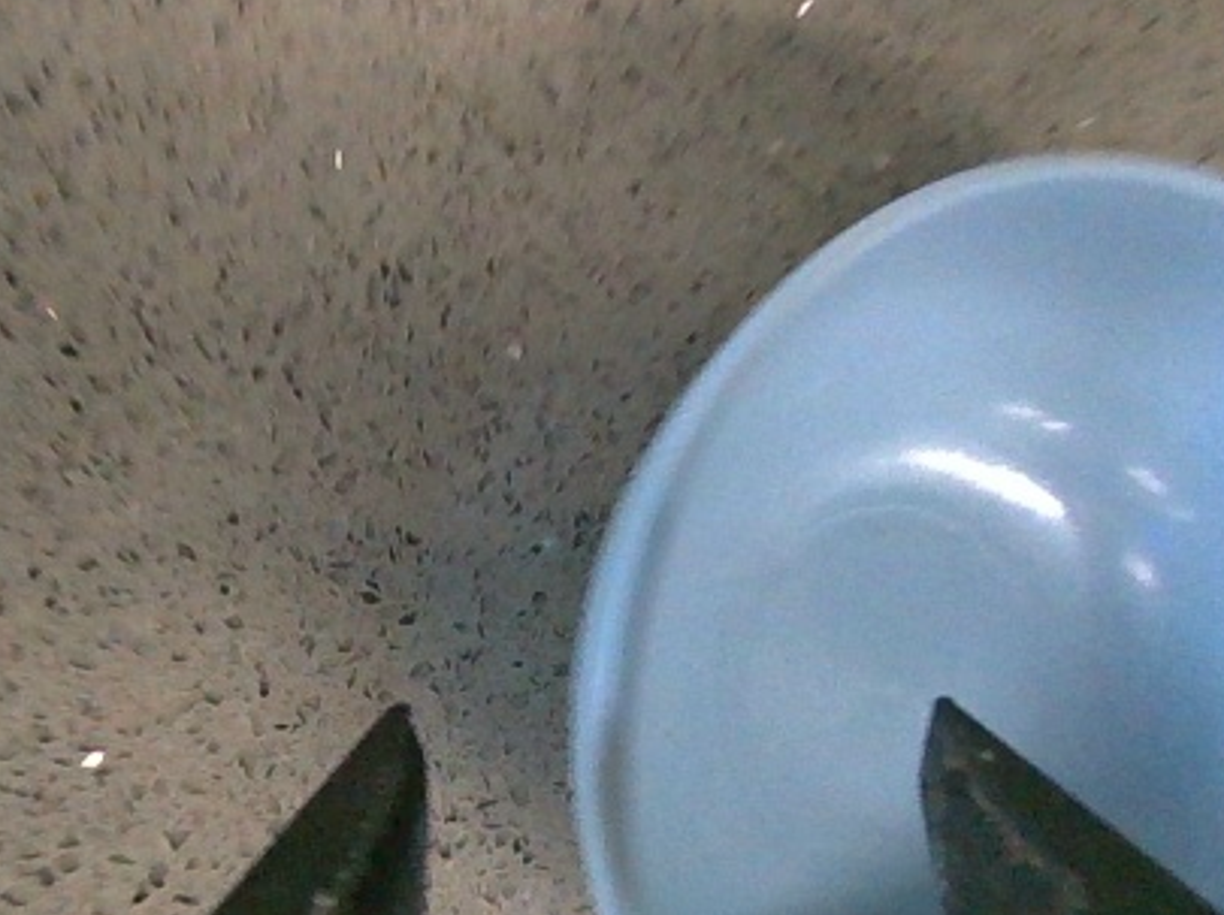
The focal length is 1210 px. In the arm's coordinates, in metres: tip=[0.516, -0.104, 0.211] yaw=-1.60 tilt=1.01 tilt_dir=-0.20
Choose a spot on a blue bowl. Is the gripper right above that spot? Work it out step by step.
Blue bowl: pixel (1083, 454)
Spot straight below the gripper: (438, 888)
Offset right in the image ~ 0.093 m
Offset up in the image ~ 0.066 m
Image right, in the arm's axes = (cos(yaw), sin(yaw)) = (cos(-1.60), sin(-1.60)) = (-0.029, -1.000)
Image up, in the arm's axes = (-sin(yaw), cos(yaw)) = (1.000, -0.029)
Move = offset right * image right + offset up * image up = 0.093 * (-0.029, -1.000) + 0.066 * (1.000, -0.029) = (0.063, -0.095) m
New position = tip + move = (0.516, -0.104) + (0.063, -0.095) = (0.579, -0.199) m
Length of the move = sqrt(0.063**2 + (-0.095)**2) = 0.114 m
Lined up (within 0.02 m)? 0.114 >= 0.02, so no
